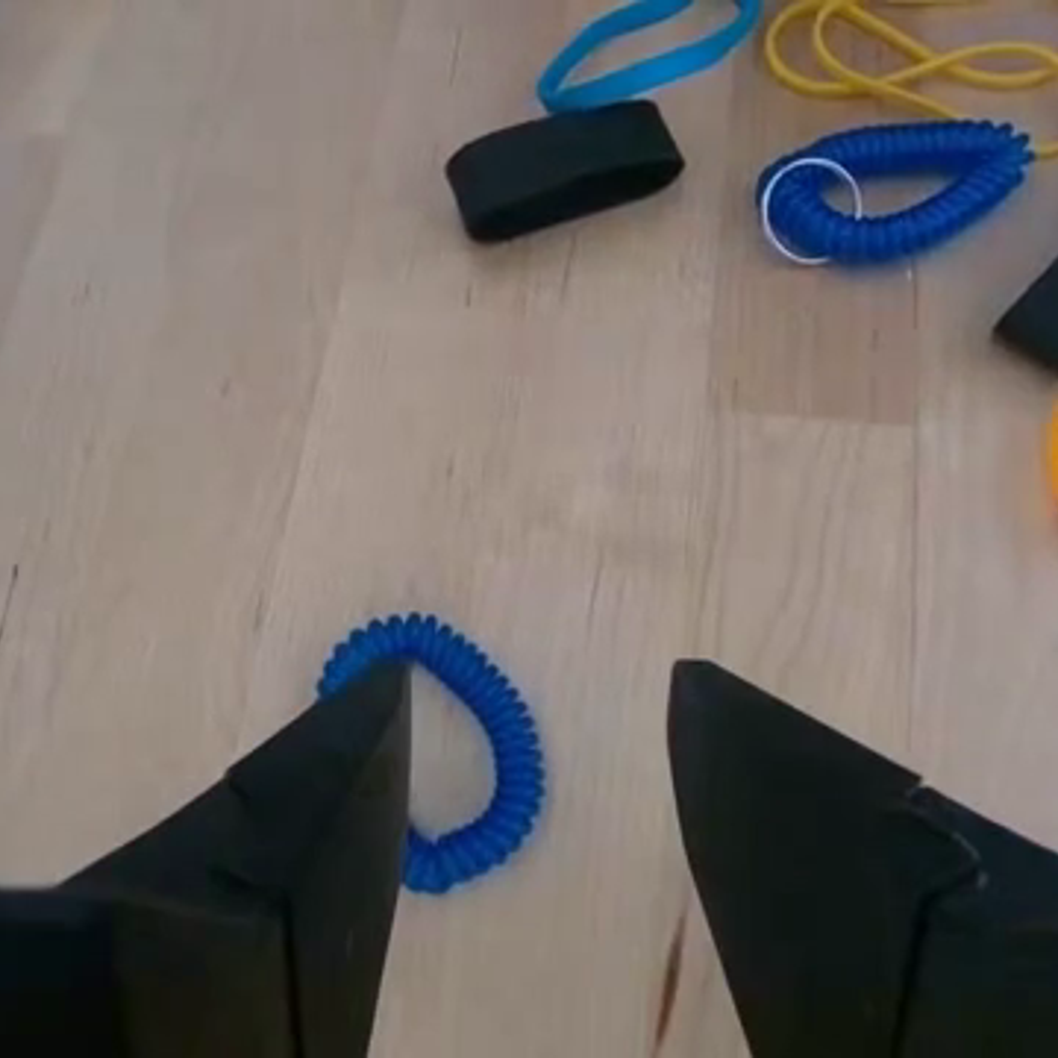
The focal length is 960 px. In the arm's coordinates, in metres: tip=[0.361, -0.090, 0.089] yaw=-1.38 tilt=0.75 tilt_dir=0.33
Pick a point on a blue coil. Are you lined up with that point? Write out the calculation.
Blue coil: pixel (451, 856)
Spot straight below the gripper: (559, 804)
Error right in the image ≈ -0.022 m
Error up in the image ≈ -0.011 m
Image right, in the arm's axes = (cos(yaw), sin(yaw)) = (cos(-1.38), sin(-1.38)) = (0.190, -0.982)
Image up, in the arm's axes = (-sin(yaw), cos(yaw)) = (0.982, 0.190)
Move = error right × image right + error up × image up = -0.022 × (0.190, -0.982) + (-0.011) × (0.982, 0.190) = (-0.015, 0.020) m
New position = tip + move = (0.361, -0.090) + (-0.015, 0.020) = (0.346, -0.070) m
Length of the move = √((-0.015)² + 0.020²) = 0.025 m
Lined up (within 0.02 m)? 0.025 ≥ 0.02, so no
